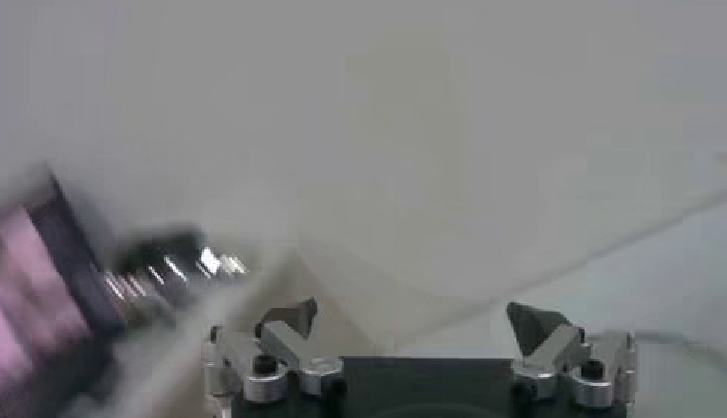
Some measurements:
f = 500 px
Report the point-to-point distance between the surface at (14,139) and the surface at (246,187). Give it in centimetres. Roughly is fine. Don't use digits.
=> Thirty-two centimetres
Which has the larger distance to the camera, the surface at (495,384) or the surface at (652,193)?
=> The surface at (652,193)
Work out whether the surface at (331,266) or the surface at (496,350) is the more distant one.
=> The surface at (331,266)
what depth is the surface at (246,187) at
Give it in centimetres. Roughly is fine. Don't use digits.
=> Sixty-eight centimetres
